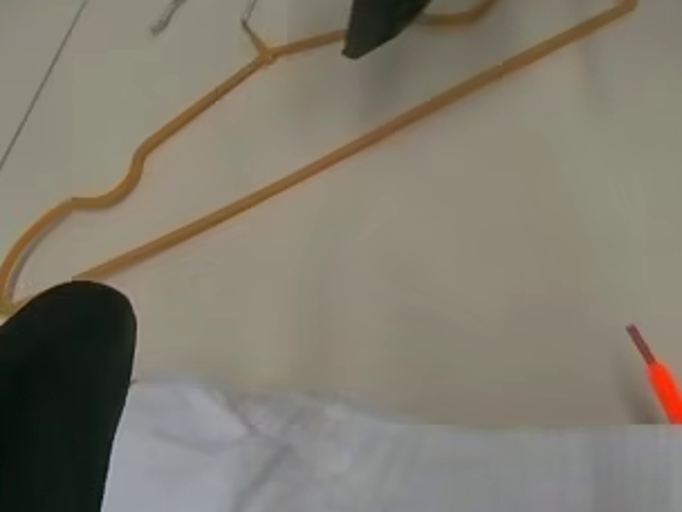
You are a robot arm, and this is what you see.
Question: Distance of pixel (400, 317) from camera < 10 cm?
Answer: no

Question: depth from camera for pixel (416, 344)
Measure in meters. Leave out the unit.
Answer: 0.266

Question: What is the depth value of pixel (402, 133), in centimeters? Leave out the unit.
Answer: 33.4

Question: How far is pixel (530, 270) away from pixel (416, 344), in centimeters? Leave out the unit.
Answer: 4.2

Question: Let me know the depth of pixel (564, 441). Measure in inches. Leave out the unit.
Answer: 8.9

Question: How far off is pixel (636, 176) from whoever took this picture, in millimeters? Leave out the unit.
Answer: 282

